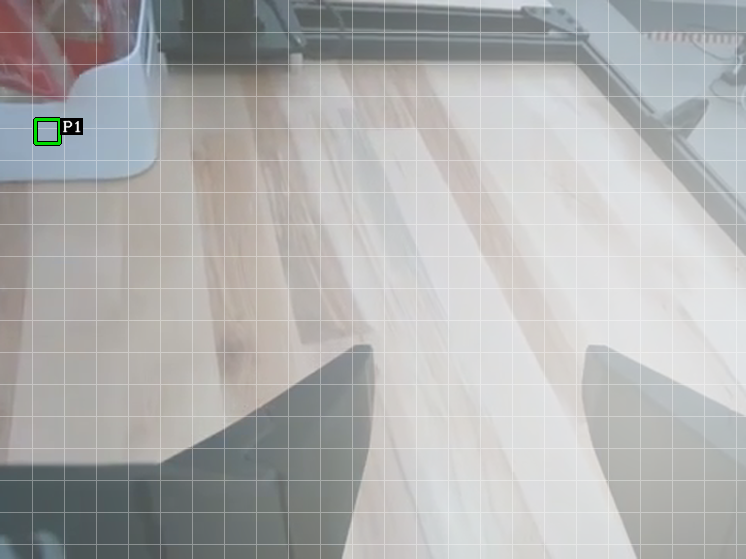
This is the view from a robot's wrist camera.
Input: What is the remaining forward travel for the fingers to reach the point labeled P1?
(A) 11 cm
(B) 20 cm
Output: B
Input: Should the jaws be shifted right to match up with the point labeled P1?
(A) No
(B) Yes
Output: A
